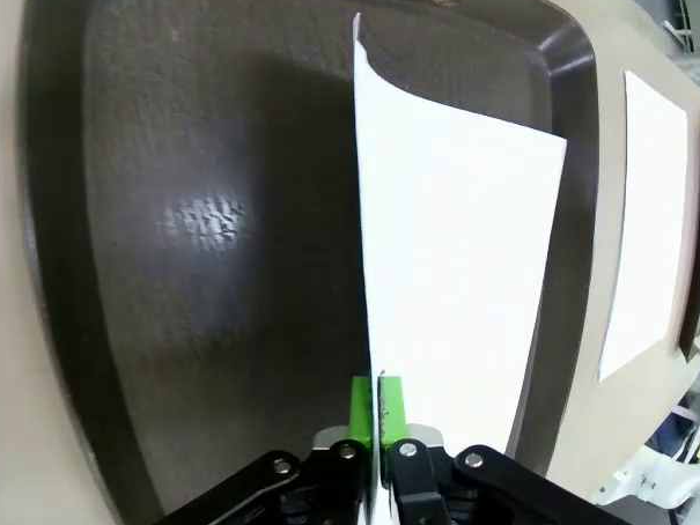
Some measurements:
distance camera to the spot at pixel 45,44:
4 in
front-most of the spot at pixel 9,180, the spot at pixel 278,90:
the spot at pixel 9,180
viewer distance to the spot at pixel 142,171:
5 in
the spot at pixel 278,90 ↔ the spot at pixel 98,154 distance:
3 in
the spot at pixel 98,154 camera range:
5 in
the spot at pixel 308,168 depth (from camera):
7 in
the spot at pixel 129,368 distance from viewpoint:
6 in
